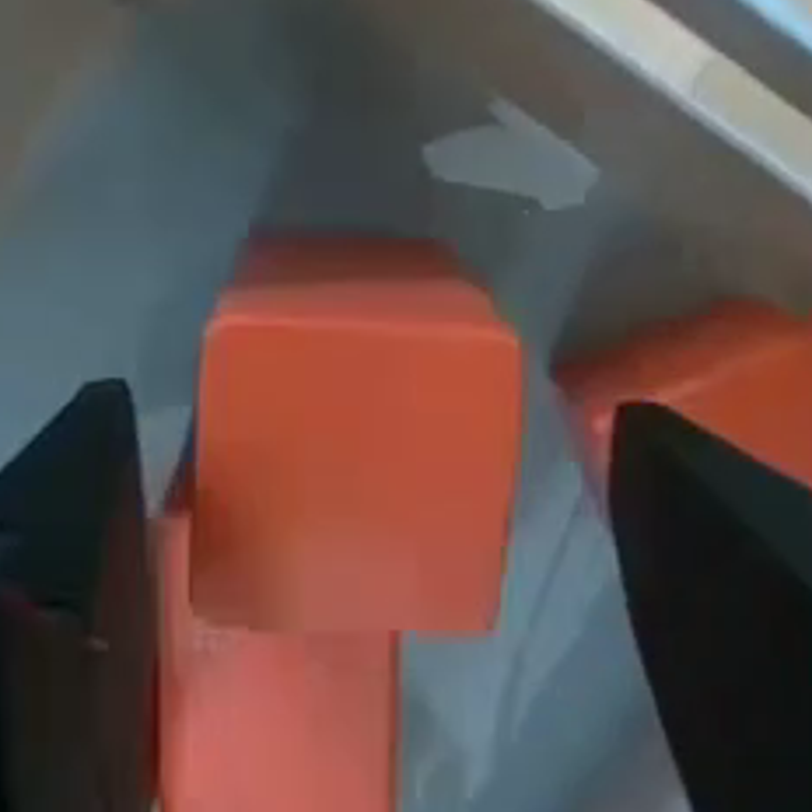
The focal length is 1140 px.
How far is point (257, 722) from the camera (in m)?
0.140
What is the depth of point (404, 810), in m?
0.175
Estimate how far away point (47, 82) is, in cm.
15.5
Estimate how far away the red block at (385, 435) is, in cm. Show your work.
True size ≈ 3.0 cm
Edge pixels: (196, 430), (518, 439)
Size in the image = sqrt((518 - 196)^2 + (439 - 430)^2) = 322 px
Distance from the camera = focal length * true size / size in the image = 1140 * 3.0 / 322 = 10.6 cm
